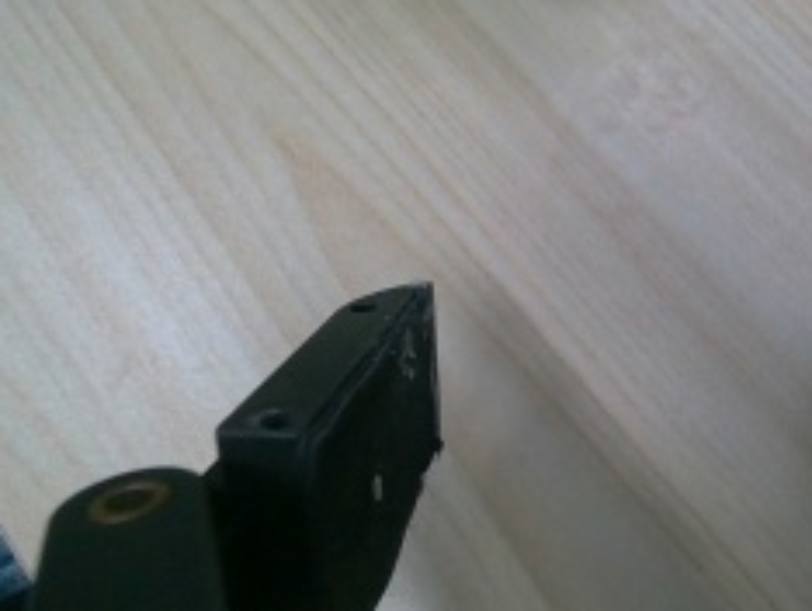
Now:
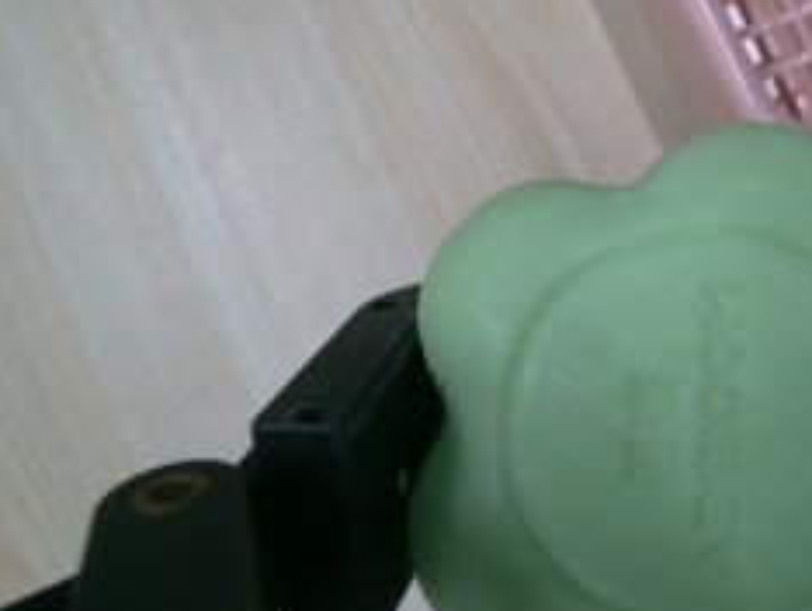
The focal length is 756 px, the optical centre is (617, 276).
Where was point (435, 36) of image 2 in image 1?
out of view
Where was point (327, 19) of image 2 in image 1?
out of view
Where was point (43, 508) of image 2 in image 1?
out of view
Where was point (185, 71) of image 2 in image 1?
out of view
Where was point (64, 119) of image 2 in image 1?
out of view
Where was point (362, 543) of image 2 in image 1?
on the gripper
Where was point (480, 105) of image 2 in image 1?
out of view
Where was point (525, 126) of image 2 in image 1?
out of view
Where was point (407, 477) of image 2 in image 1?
on the gripper
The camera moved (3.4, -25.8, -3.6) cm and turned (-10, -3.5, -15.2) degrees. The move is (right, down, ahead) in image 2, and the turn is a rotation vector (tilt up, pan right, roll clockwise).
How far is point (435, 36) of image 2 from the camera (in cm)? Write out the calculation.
In image 1: out of view, so can't triangulate
Estimated depth ~ 17.8 cm
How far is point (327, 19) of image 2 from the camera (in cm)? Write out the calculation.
In image 1: out of view, so can't triangulate
Estimated depth ~ 17.9 cm
